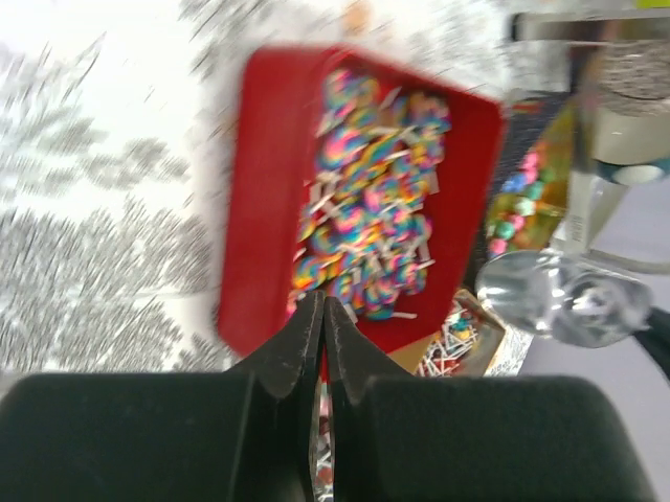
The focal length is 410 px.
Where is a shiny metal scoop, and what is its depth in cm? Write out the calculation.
Location: (571, 300)
Edges: (477, 276), (645, 319)
Span in pixels = sqrt((645 - 477)^2 + (319 - 276)^2) = 173 px
Actual span ≈ 10.3 cm
Distance = focal length * actual span / span in pixels = 410 * 10.3 / 173 = 24.4 cm
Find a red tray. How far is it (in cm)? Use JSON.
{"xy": [283, 83], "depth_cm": 18.2}
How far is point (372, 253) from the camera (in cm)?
30.9
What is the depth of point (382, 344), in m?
0.30
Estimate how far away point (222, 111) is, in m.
0.21
